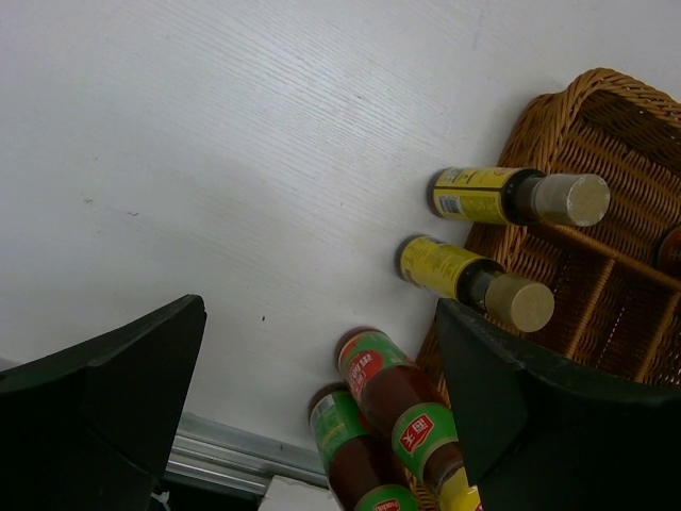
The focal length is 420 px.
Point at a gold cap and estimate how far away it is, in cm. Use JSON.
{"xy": [516, 300], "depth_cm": 21.9}
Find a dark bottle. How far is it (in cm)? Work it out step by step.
Location: (493, 194)
Endpoints: (517, 223), (519, 168)
Span in the image = sqrt((519 - 517)^2 + (223 - 168)^2) = 55 px
Actual span: about 3.4 cm
Depth = focal length * actual span / span in the image = 420 * 3.4 / 55 = 26.0 cm
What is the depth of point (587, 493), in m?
0.06
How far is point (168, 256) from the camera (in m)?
0.32
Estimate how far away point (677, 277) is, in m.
0.41
